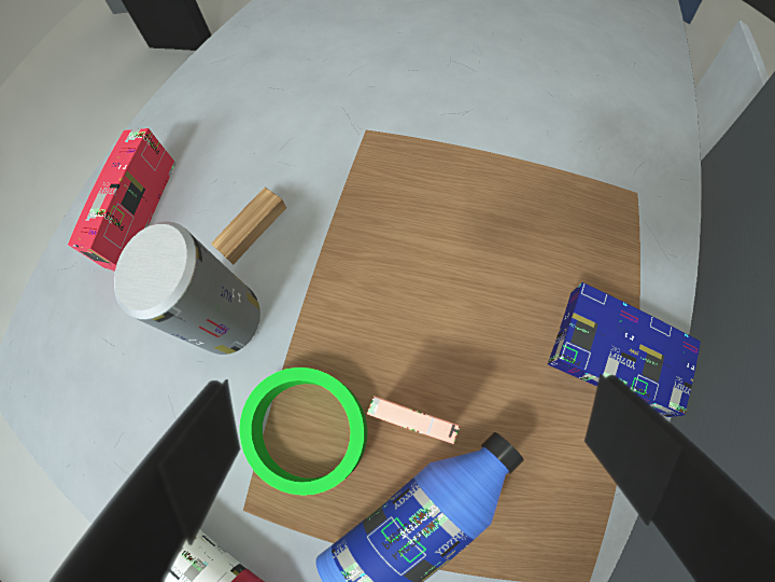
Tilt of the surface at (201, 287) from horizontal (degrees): 90
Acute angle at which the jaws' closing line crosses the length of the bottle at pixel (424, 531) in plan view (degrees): 42
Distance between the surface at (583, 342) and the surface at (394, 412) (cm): 15.9
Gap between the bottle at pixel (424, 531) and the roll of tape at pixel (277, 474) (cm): 3.1
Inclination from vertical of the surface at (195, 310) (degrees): 0
